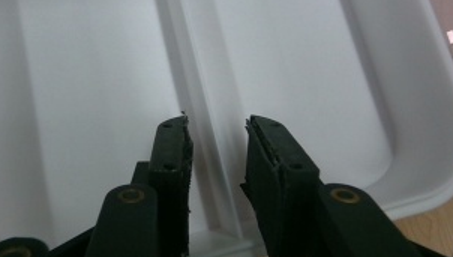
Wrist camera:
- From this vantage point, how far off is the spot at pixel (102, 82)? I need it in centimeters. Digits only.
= 17
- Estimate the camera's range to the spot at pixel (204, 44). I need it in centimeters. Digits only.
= 18
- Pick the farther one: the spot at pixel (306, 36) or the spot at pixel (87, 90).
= spot at pixel (306, 36)
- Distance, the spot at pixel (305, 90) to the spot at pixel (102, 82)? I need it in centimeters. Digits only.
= 11
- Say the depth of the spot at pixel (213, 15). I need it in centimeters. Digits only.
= 19
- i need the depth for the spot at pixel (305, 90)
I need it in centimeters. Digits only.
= 19
